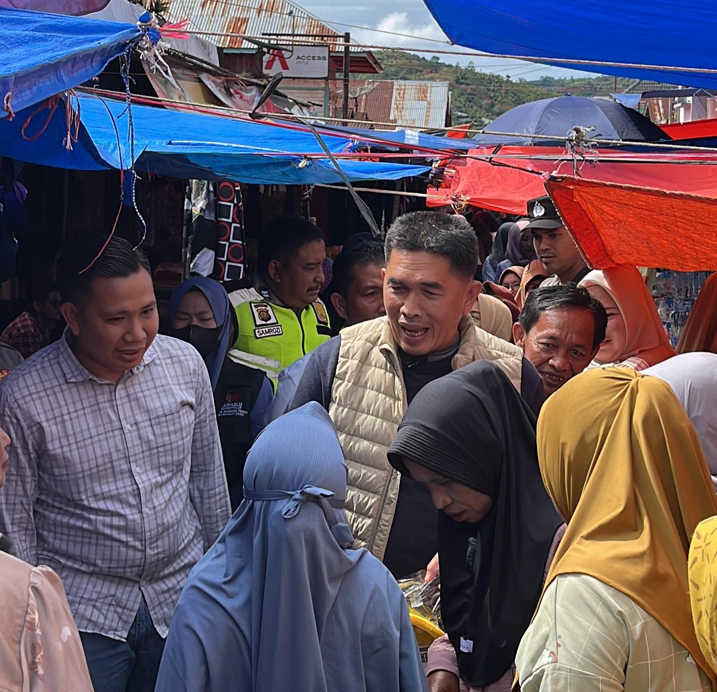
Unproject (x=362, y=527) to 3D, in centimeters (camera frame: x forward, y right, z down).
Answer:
(293, 1, 56)

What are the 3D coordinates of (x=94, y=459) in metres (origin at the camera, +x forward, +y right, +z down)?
(2.86, -0.79, 0.34)

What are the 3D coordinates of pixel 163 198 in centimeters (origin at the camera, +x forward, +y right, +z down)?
(769, -157, -118)

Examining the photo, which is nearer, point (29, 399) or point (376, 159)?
point (29, 399)

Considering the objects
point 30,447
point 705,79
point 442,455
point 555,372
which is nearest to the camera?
point 442,455

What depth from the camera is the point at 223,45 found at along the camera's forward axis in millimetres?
24219

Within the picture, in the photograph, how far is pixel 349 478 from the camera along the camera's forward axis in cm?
297

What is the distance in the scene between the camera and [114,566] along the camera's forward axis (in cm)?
286

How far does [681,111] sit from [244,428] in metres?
38.4

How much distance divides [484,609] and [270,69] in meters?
12.0

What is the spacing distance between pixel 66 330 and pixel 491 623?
5.21 feet

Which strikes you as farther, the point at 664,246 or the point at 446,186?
the point at 446,186

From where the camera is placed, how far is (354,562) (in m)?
2.25

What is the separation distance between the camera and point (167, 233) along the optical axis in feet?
25.2

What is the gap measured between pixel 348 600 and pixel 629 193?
1.74 metres

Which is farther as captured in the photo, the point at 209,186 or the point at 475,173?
the point at 475,173

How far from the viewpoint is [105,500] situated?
2867mm

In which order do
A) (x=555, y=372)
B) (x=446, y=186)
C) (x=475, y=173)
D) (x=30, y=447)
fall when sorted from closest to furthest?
1. (x=30, y=447)
2. (x=555, y=372)
3. (x=475, y=173)
4. (x=446, y=186)

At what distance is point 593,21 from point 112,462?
12.4 ft

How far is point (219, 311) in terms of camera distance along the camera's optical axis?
459 cm

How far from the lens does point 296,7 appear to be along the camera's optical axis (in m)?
25.1

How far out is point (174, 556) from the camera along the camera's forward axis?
9.94ft

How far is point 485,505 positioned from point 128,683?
51.4 inches
